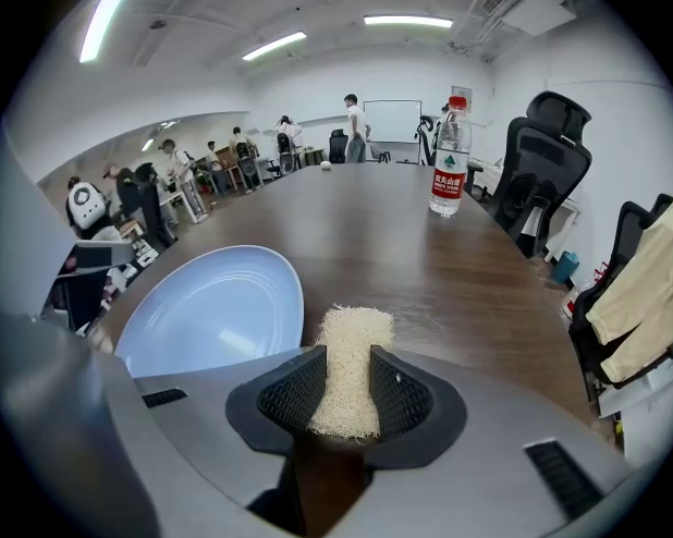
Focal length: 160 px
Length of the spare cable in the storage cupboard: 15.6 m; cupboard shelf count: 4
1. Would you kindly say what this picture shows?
It is a wide-angle view from a gripper over a brown table in a busy white-walled room, with various items on the table and people in the background.
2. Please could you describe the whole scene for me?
A gripper reaches over a brown table, with a pale textured block between its jaws, a light blue plate to the left and a red-capped bottle further back. Black office chairs stand around the table, one with a cream-coloured garment over it. Several people are in the background of the white-walled room, under bright ceiling lights.
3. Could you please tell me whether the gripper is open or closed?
The gripper is partly open, with its jaws on either side of a pale, rough-textured block.
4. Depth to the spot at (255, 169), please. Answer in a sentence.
The spot at (255, 169) is at a depth of 346.6cm.
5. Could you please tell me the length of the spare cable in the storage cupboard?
The spare cable is 15.6 m long.
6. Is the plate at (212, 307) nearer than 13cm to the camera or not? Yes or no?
No.
